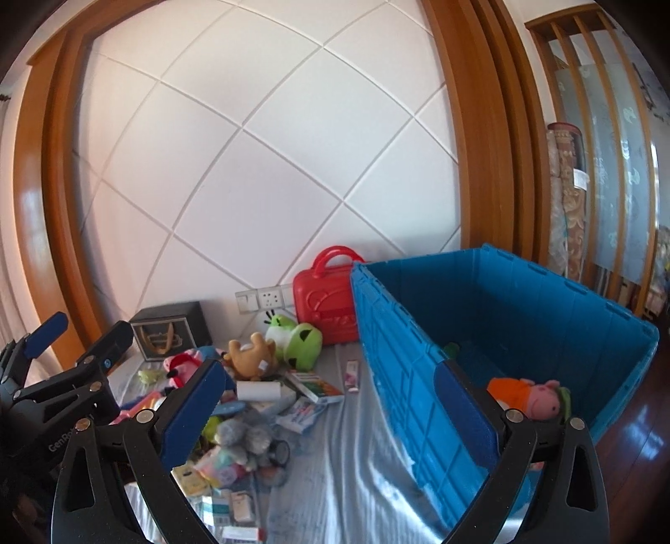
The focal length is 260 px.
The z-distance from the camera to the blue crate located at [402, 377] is 329 millimetres.
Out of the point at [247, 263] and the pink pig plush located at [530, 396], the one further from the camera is the point at [247, 263].
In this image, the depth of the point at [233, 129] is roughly 689 millimetres.
